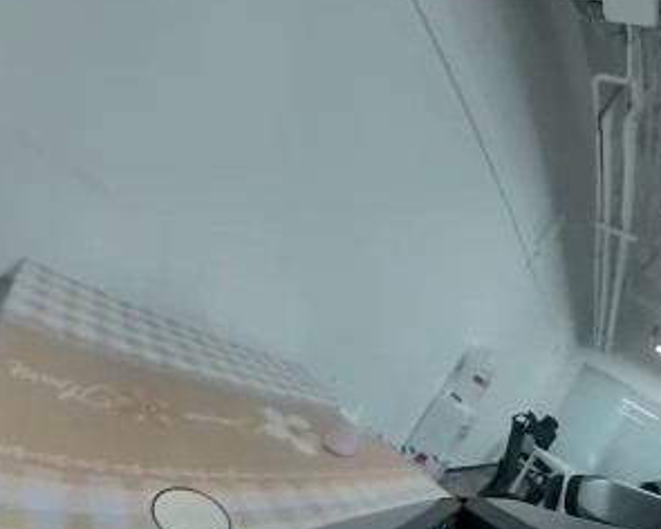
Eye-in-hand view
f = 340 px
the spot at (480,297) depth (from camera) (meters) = 2.1
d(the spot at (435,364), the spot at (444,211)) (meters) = 1.0
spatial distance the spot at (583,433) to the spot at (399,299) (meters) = 4.3
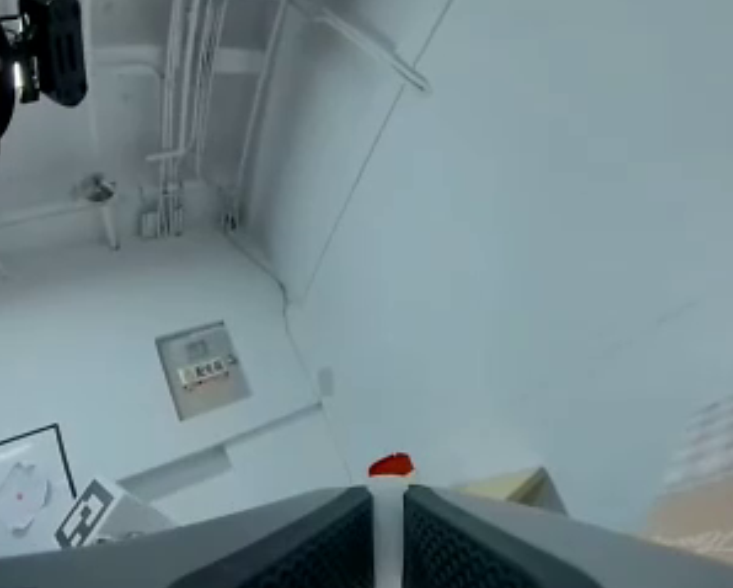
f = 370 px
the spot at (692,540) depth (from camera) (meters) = 0.3
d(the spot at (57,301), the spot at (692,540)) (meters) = 3.0
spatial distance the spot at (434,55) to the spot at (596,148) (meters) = 0.7
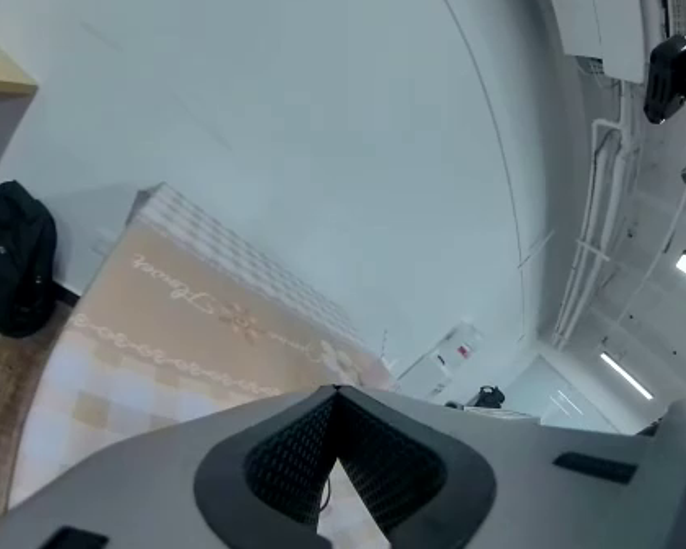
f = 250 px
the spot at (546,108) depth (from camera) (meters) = 1.3
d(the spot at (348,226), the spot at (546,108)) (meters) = 1.8
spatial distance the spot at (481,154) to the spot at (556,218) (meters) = 1.7
